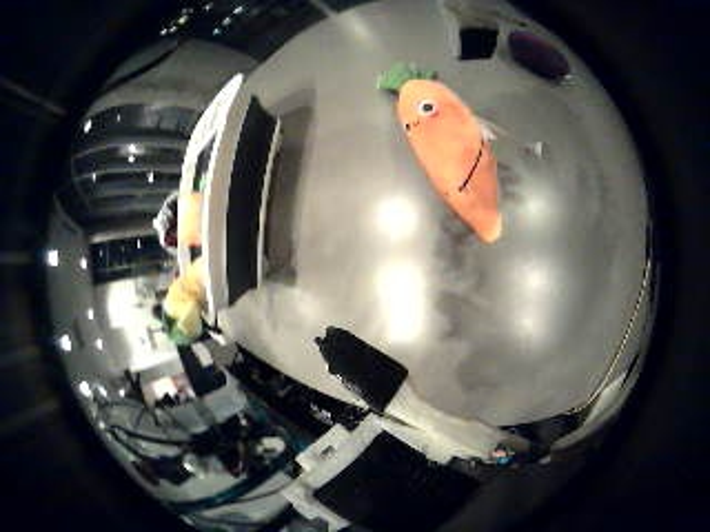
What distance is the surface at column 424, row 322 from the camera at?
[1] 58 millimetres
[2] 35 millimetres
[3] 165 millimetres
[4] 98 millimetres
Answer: [3]
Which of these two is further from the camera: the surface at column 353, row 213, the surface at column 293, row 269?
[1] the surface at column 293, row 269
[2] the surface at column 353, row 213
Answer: [1]
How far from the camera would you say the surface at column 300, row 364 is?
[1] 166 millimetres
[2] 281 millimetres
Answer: [2]
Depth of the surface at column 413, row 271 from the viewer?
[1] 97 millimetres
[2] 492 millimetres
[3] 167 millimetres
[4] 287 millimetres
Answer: [3]
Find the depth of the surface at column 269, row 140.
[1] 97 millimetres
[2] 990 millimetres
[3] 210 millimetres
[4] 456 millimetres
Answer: [3]
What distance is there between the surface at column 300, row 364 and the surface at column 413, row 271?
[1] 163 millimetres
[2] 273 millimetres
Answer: [2]
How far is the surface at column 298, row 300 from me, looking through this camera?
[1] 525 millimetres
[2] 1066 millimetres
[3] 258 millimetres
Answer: [3]
